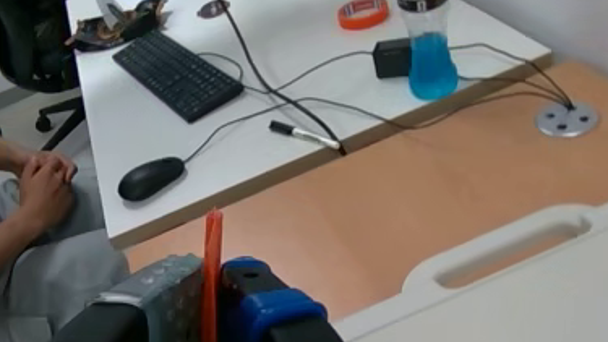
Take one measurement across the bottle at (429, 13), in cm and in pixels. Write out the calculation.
Physical span: about 5.6 cm
Edge pixels: (404, 16), (447, 12)
Span in pixels = sqrt((447 - 404)^2 + (16 - 12)^2) = 43 px
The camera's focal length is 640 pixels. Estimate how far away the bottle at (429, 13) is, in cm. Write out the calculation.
Depth = focal length * physical span / span in pixels = 640 * 5.6 / 43 = 83.3 cm
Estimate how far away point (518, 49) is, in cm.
91.2
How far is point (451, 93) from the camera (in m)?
0.884
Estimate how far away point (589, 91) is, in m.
0.815
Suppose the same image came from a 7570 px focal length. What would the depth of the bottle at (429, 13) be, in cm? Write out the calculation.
Depth = focal length * physical span / span in pixels = 7570 * 5.6 / 43 = 985.9 cm
